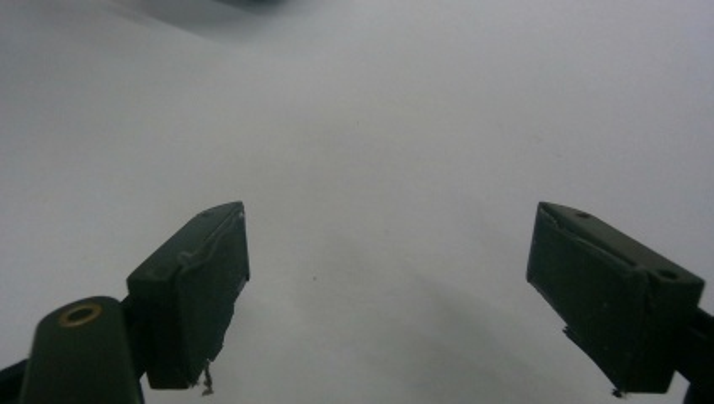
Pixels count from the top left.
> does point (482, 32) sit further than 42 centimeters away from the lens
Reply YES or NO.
NO
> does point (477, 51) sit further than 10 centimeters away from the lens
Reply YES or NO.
YES
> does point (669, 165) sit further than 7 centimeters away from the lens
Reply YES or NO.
YES
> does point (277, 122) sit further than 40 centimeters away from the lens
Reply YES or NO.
NO
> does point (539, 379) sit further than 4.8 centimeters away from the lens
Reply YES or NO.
YES
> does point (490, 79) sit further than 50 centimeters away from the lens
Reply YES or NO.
NO
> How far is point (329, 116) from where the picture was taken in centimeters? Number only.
17
